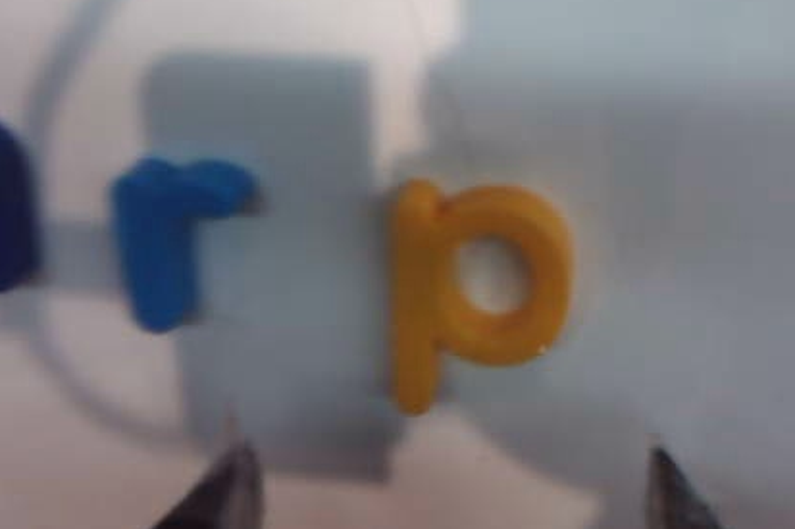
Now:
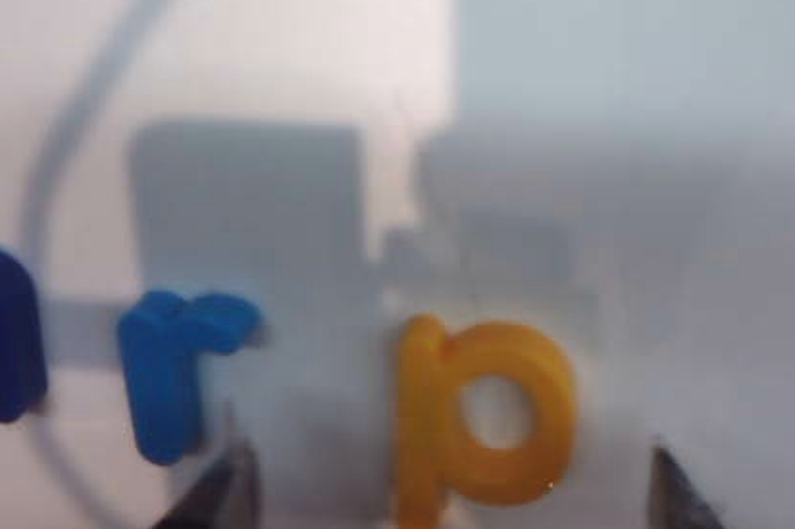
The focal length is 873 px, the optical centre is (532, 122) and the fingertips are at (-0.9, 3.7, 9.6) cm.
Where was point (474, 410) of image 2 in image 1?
[469, 272]
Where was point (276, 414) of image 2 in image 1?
[272, 279]
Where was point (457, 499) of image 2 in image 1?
[452, 361]
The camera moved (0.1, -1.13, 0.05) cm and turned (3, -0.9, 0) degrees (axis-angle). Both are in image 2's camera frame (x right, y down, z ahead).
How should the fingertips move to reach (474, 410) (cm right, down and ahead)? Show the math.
Same point in image 1: (469, 272)
Lens distortion: small
With the camera's turn undone = (469, 272) rotated by (-3, 0.9, 0) degrees = (482, 319)
Disparity in y = 319 - 410 = -91 px
Pixels from centre = 319 - 122 = 197 px
Depth = (focal length * move down - pixels from centre * move ahead) / disparity = (873 * (-1.13) - 197 * 0.05) / (-91) = (-986.49 - 9.85) / (-91) = -996.34 / (-91) = 10.9 cm
Right of the camera = (x - centre x) * depth / focal length = (474 - 532) * 10.9 / 873 = -0.7 cm
Down from the camera = (y - centre y) * depth / focal length = (410 - 122) * 10.9 / 873 = 3.6 cm
From the fingertips = (right, down, depth) - fingertips = (-0.7, 3.6, 10.9) - (-0.9, 3.7, 9.6) = (0.2, -0.1, 1.3) cm
Between the fingers? maybe
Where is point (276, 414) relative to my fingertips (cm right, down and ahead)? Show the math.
Same point in image 1: (272, 279)
Lens distortion: small
With the camera's turn undone = (272, 279) rotated by (-3, 0.9, 0) degrees = (284, 326)
Disparity in y = 326 - 414 = -88 px
Pixels from centre = 326 - 122 = 204 px
Depth = (focal length * move down - pixels from centre * move ahead) / disparity = (873 * (-1.13) - 204 * 0.05) / (-88) = (-986.49 - 10.2) / (-88) = -996.69 / (-88) = 11.3 cm
Right of the camera = (x - centre x) * depth / focal length = (276 - 532) * 11.3 / 873 = -3.3 cm
Down from the camera = (y - centre y) * depth / focal length = (414 - 122) * 11.3 / 873 = 3.8 cm
From the fingertips = (right, down, depth) - fingertips = (-3.3, 3.8, 11.3) - (-0.9, 3.7, 9.6) = (-2.4, 0.1, 1.7) cm
Between the fingers? maybe
